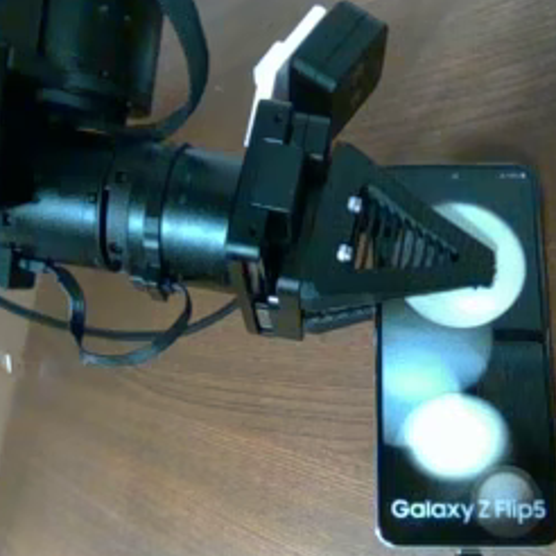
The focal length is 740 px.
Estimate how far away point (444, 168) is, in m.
0.32
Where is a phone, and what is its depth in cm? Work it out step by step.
Position in the image: (464, 360)
Endpoints: (470, 166), (470, 545)
Apparent size = 545 - 166 = 379 px
Physical size ≈ 16.3 cm
Distance = focal length × physical size / apparent size = 740 × 16.3 / 379 = 31.8 cm
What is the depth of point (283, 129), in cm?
27.1
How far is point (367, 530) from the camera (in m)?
0.37
